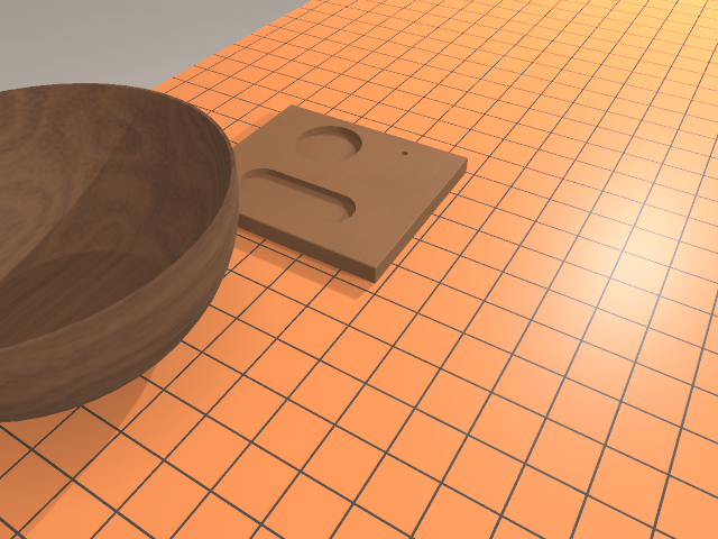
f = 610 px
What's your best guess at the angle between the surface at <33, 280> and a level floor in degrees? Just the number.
0

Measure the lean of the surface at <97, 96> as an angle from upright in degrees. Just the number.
2

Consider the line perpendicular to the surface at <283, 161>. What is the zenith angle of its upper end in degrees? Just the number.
0

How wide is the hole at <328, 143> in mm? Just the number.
47

